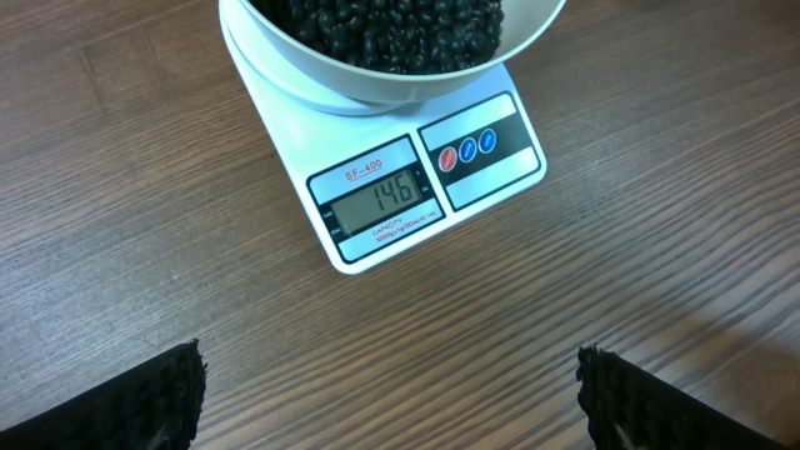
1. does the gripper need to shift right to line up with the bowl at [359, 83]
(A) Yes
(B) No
B
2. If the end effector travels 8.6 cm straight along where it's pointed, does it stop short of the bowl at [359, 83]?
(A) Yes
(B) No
A
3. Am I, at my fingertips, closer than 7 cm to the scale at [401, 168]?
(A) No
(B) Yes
A
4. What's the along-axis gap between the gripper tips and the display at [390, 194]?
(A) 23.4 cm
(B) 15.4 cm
B
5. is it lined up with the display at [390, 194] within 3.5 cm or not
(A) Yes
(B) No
A
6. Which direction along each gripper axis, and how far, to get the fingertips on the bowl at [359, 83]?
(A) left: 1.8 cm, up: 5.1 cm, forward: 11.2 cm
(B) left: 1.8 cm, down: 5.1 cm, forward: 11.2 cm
A
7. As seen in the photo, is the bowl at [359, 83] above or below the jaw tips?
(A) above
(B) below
A
